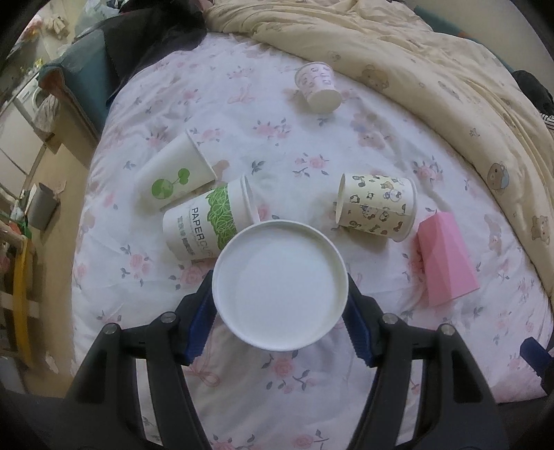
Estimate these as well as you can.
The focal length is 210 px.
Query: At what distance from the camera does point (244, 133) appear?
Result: Seen from the camera, point (244, 133) lies at a depth of 28.5 cm.
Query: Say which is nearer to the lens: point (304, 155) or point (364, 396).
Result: Measured from the camera, the closer of point (304, 155) and point (364, 396) is point (364, 396).
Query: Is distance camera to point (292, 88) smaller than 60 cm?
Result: Yes.
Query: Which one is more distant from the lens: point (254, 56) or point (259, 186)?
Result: Between point (254, 56) and point (259, 186), the more distant from the lens is point (254, 56).
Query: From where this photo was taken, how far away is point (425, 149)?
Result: In camera coordinates, point (425, 149) has a depth of 26.4 cm.
